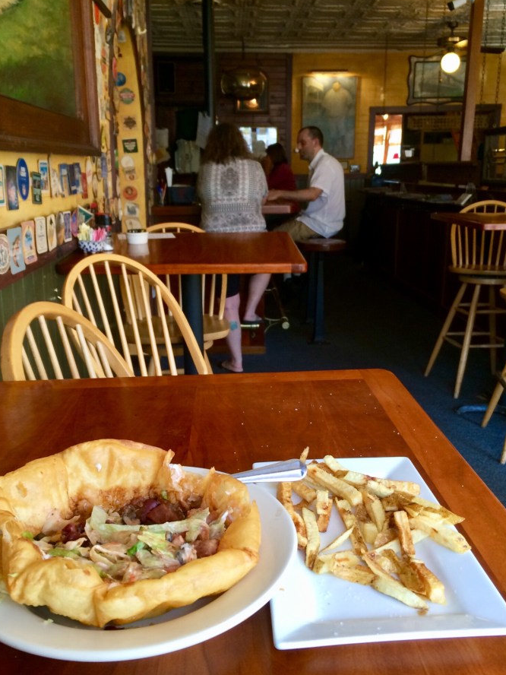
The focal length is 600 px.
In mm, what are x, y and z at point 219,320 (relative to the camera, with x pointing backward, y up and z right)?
(-3051, 86, -171)

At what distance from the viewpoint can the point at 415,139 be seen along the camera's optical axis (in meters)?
9.96

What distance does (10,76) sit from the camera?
169cm

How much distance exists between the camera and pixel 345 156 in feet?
31.7

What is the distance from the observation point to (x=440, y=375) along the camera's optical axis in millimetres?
3874

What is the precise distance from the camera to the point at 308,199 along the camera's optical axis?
5.16 m

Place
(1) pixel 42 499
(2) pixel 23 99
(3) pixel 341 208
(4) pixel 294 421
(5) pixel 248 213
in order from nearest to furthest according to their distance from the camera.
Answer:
1. (1) pixel 42 499
2. (4) pixel 294 421
3. (2) pixel 23 99
4. (5) pixel 248 213
5. (3) pixel 341 208

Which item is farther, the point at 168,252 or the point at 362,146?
the point at 362,146

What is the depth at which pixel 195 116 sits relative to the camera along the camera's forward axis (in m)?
8.11

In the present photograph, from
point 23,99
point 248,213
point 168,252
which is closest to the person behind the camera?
point 23,99

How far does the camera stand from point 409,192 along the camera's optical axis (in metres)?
7.60

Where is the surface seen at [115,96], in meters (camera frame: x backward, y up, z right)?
(-3.86, 1.53, -0.87)

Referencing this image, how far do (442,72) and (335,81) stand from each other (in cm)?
158

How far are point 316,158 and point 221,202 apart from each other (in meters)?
1.76

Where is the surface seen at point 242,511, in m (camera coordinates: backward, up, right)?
(-0.57, -0.16, -0.01)

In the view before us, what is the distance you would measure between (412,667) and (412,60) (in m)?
9.78

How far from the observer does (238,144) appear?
3856 millimetres

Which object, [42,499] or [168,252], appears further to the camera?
[168,252]

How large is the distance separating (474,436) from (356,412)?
7.30 feet

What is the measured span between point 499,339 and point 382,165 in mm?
5949

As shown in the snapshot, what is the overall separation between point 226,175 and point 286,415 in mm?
3137

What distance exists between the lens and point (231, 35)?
834 cm

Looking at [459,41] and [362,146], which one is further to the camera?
[362,146]
